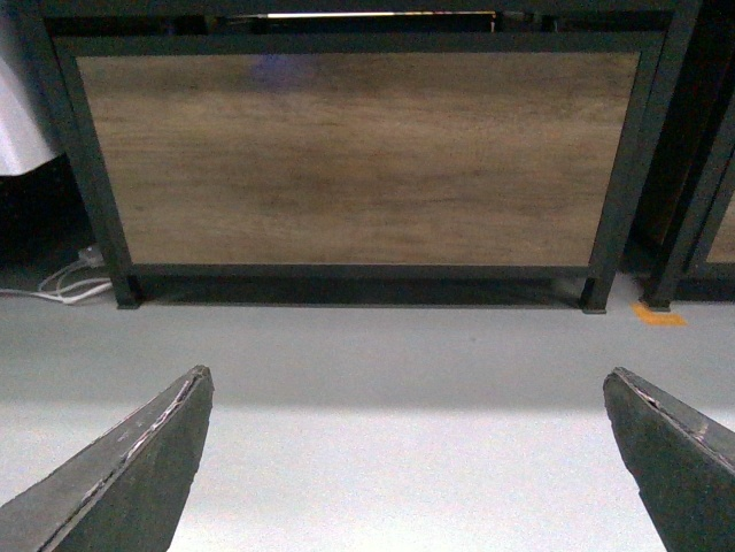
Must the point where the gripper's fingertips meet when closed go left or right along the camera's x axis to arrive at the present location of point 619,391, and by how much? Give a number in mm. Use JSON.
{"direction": "right", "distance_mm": 45}

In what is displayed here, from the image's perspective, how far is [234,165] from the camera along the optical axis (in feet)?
2.799

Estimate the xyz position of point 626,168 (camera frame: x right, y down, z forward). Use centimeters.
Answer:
(47.9, -20.9, 84.0)

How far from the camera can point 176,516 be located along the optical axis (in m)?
0.086

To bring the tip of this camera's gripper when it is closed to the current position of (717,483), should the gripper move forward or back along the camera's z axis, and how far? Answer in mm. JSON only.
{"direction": "back", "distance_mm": 29}

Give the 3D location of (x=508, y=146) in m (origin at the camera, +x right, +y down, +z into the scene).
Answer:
(0.252, -0.242, 0.819)

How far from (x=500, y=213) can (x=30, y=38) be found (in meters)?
0.872

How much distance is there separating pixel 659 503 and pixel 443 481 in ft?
2.067

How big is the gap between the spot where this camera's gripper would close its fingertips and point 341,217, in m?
0.819

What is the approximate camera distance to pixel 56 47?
0.757 meters

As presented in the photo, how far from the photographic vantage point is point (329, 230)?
3.010 ft

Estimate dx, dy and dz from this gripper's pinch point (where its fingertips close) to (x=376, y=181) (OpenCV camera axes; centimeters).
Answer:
(0.8, -21.2, 76.4)

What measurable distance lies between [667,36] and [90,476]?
3.106ft

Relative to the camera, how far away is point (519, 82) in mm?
766

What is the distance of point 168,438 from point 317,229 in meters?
0.849

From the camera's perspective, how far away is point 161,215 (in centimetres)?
91.3

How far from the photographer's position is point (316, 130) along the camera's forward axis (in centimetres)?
81.1

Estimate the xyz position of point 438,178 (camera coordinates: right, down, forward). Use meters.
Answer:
(0.132, -0.193, 0.858)

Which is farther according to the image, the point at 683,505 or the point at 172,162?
the point at 172,162

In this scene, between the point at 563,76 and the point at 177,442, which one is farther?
the point at 563,76

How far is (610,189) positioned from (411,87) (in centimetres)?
42.3

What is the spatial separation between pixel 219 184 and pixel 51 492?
2.858ft

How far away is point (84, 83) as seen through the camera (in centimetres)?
78.6

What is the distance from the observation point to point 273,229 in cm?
92.0

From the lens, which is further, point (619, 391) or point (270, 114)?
point (270, 114)
